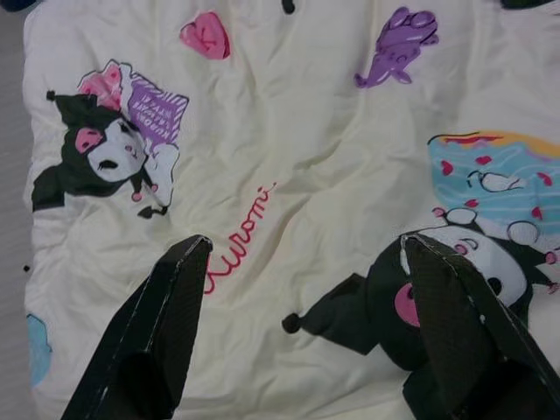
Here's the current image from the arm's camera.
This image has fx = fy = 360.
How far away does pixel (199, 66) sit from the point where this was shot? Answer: around 46 cm
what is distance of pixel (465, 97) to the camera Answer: around 38 cm
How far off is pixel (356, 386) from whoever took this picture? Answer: around 29 cm
